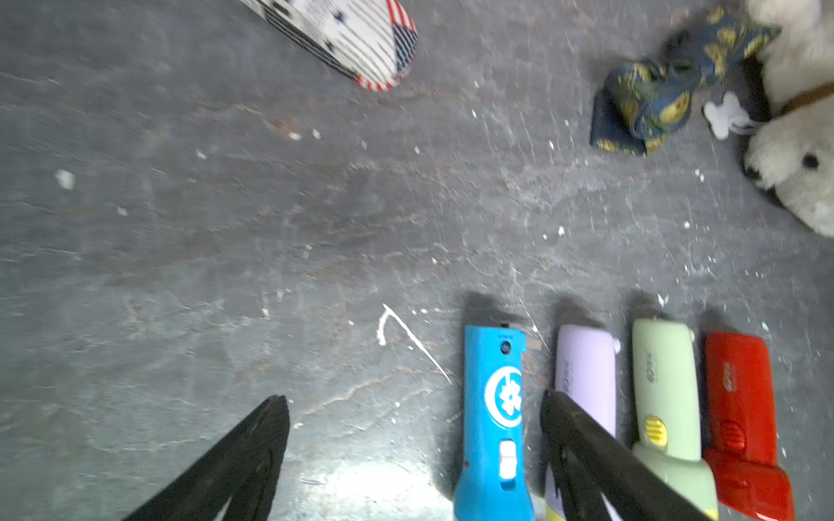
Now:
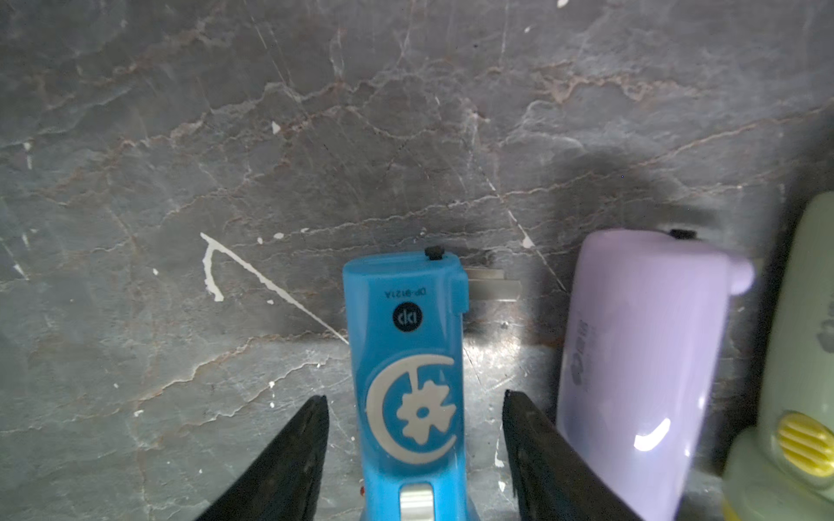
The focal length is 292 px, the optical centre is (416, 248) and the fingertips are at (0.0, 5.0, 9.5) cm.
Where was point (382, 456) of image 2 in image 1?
[494, 418]
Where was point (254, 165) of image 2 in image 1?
[420, 275]
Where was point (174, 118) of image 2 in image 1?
[390, 248]
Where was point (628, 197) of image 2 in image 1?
[572, 313]
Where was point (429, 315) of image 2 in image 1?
[513, 348]
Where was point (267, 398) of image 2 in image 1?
[392, 415]
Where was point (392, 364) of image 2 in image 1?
[499, 369]
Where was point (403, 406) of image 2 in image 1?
[502, 392]
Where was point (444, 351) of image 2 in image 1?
[518, 365]
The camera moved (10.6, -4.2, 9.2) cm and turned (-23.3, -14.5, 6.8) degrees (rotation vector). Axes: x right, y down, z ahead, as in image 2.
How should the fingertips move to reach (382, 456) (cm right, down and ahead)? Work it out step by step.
In image 1: (494, 418)
Lens distortion: small
Without the rotation = (494, 418) rotated by (23.3, 14.5, -6.8) degrees = (577, 279)
Disparity in x = 577 - 382 = 195 px
Pixels from centre = 577 - 416 = 161 px
Depth = (focal length * move right - pixels from centre * move ahead) / disparity = (292 * 10.6 - 161 * 9.2) / 195 = (3095.2 - 1481.2) / 195 = 1614 / 195 = 8.3 cm
Right of the camera: about -1.0 cm
Down from the camera: about 5.6 cm
Offset = (right, down, depth) - fingertips = (-1.0, 5.6, 8.3) - (0.0, 5.0, 9.5) = (-1.0, 0.6, -1.2) cm
Between the fingers? yes
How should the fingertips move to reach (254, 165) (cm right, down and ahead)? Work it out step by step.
In image 1: (420, 275)
Lens distortion: small
Without the rotation = (420, 275) rotated by (23.3, 14.5, -6.8) degrees = (495, 146)
Disparity in x = 495 - 254 = 241 px
Pixels from centre = 495 - 416 = 79 px
Depth = (focal length * move right - pixels from centre * move ahead) / disparity = (292 * 10.6 - 79 * 9.2) / 241 = (3095.2 - 726.8) / 241 = 2368.4 / 241 = 9.8 cm
Right of the camera: about -5.5 cm
Down from the camera: about -2.6 cm
Offset = (right, down, depth) - fingertips = (-5.5, -2.6, 9.8) - (0.0, 5.0, 9.5) = (-5.5, -7.6, 0.3) cm
Between the fingers? no
